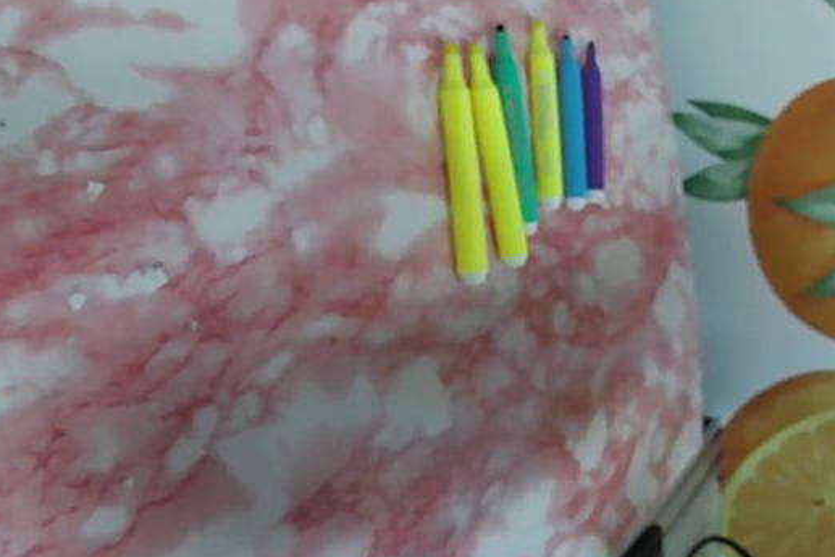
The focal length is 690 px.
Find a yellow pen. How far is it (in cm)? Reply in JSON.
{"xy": [488, 113], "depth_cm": 35.2}
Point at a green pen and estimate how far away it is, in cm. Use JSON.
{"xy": [507, 73], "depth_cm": 37.3}
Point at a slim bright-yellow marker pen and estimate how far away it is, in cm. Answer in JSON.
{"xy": [548, 141], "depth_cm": 39.7}
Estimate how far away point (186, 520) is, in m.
0.23
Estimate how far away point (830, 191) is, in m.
0.56
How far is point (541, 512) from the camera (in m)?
0.41
